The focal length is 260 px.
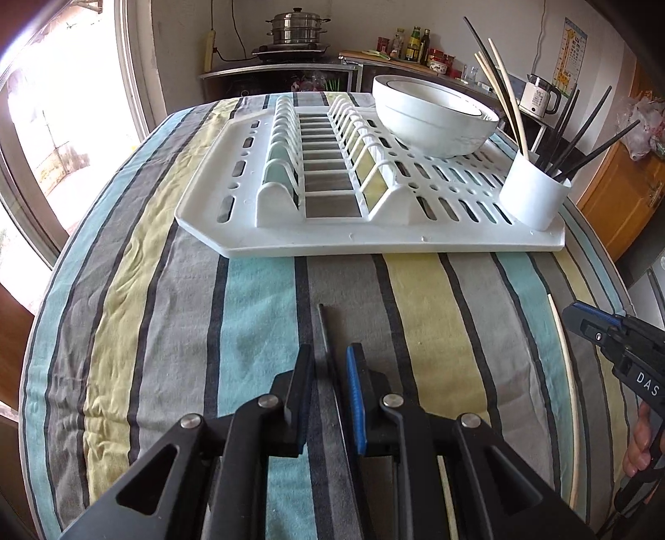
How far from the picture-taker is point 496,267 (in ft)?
0.56

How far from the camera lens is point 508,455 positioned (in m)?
0.05

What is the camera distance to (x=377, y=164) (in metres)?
0.17

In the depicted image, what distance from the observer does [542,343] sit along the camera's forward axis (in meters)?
0.14

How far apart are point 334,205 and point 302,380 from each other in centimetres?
13.3

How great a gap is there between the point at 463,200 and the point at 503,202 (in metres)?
0.05

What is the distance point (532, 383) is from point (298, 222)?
19.1cm

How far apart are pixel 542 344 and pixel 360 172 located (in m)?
0.20

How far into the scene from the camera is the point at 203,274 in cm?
15.1

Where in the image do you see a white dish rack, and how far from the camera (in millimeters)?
(290,236), 155 millimeters

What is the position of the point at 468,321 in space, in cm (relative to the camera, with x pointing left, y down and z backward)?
(-8.8, 2.3, -14.3)

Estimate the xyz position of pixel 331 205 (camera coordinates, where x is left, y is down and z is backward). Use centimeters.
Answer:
(-0.2, -5.9, -18.3)

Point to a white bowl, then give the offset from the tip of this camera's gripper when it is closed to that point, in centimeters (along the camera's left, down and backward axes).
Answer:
[432,111], offset (-9.6, -19.5, -5.1)

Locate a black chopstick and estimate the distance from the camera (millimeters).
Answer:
[325,337], 134 millimeters

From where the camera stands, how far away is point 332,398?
0.12 metres

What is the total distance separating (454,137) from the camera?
0.663ft

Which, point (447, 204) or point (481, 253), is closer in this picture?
point (481, 253)

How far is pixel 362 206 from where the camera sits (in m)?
0.18

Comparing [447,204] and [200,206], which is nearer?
[200,206]

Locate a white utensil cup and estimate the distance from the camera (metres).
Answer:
(533, 195), 0.166 metres

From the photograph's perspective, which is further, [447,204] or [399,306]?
[447,204]
